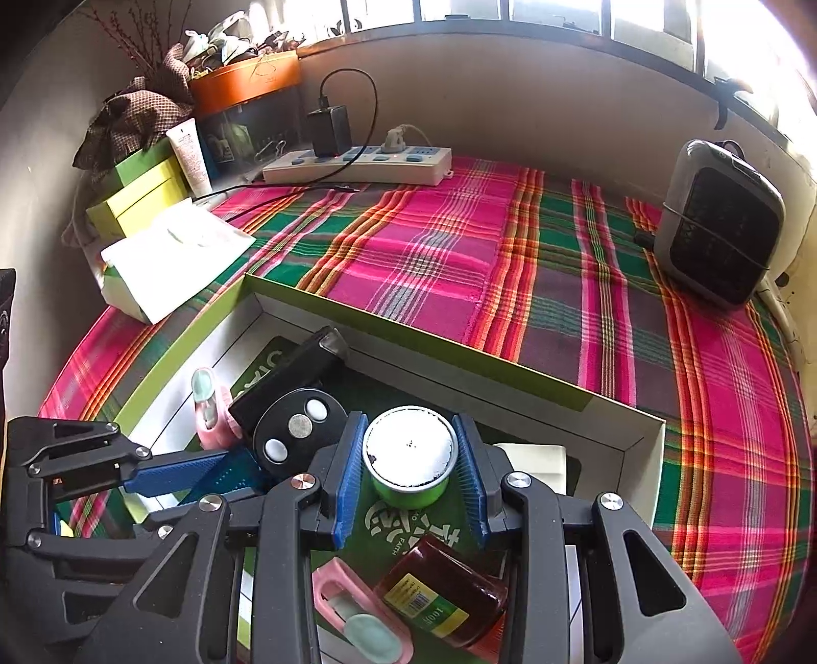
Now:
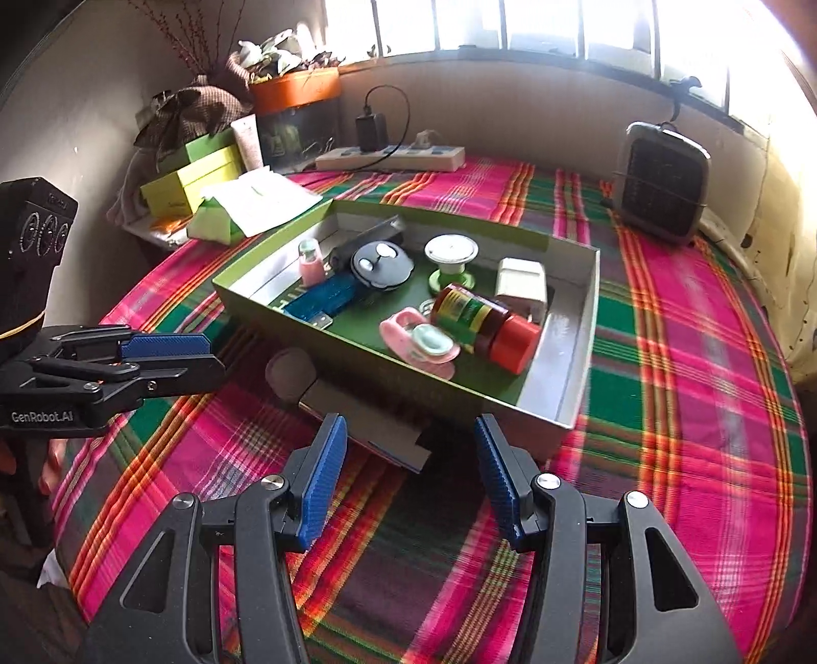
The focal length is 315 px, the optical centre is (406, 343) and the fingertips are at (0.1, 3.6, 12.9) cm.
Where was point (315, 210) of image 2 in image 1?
[224, 294]
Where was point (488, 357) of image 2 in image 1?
[462, 655]
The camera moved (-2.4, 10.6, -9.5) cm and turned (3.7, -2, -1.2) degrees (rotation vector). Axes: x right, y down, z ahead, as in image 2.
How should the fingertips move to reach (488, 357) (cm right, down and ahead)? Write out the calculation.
In image 1: (462, 655)
Lens distortion: too large to triangulate
Estimated depth ≈ 15.9 cm
Right of the camera ≈ 4.3 cm
Down from the camera ≈ 0.7 cm
From the fingertips = (right, down, depth) − fingertips = (4.3, 0.7, 15.9) − (0.1, 3.6, 12.9) = (4.2, -2.9, 3.0) cm
Between the fingers? no
